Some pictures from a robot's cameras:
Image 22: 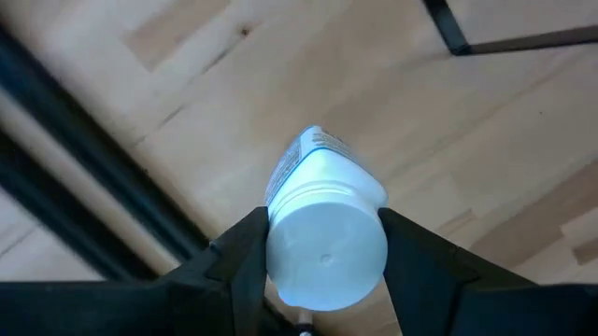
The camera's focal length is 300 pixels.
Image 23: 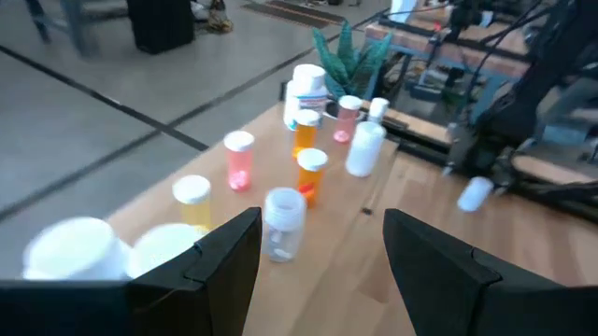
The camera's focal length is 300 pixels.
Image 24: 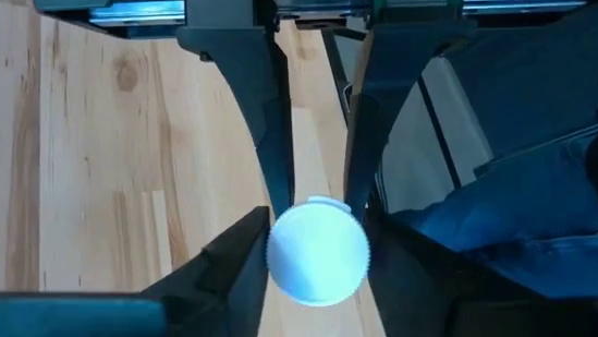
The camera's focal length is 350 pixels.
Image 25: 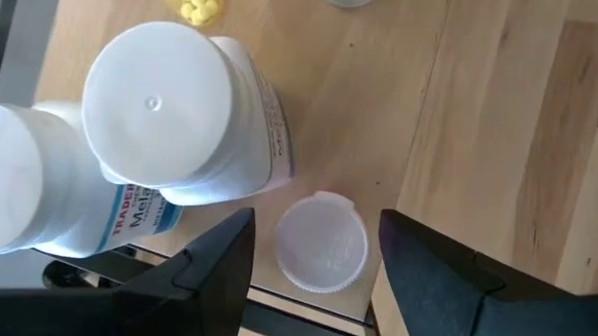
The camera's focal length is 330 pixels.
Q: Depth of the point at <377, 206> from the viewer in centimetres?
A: The range from the camera to the point at <377, 206> is 15.2 cm.
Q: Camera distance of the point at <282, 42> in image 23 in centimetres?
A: The point at <282, 42> in image 23 lies at roughly 386.9 cm from the camera.
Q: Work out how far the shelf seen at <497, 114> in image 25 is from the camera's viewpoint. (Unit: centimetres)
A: Judging by eye, the shelf seen at <497, 114> in image 25 is 28.3 cm from the camera.
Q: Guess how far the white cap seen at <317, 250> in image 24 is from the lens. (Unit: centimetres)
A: The estimated depth of the white cap seen at <317, 250> in image 24 from the camera is 8.9 cm.
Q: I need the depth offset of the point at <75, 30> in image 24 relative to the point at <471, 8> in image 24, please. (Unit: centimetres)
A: Taking the point at <471, 8> in image 24 as the reference, the point at <75, 30> in image 24 is farther away by 18.3 cm.
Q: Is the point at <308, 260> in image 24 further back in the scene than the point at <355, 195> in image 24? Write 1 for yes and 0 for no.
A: 0
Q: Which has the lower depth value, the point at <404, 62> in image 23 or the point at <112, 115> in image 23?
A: Comparing how far the point at <404, 62> in image 23 and the point at <112, 115> in image 23 are from the camera, the nearer is the point at <112, 115> in image 23.
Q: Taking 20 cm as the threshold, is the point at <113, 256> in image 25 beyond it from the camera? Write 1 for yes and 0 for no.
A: 0
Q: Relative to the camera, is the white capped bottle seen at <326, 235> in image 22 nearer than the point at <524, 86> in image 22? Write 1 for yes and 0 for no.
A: 1
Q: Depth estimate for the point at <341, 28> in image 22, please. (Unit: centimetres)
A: In camera coordinates, the point at <341, 28> in image 22 has a depth of 18.9 cm.
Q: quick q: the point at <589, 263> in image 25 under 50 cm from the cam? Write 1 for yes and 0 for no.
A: 1
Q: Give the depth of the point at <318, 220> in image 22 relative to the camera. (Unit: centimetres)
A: The distance from the camera to the point at <318, 220> in image 22 comes out to 8.7 cm.
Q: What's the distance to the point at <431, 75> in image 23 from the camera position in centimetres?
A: The camera is separated from the point at <431, 75> in image 23 by 276.5 cm.
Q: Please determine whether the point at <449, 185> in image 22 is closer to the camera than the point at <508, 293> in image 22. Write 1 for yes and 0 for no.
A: 0
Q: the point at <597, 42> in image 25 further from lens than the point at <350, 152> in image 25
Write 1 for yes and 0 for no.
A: 1
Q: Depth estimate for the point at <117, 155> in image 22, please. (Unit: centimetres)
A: The depth of the point at <117, 155> in image 22 is 20.2 cm.
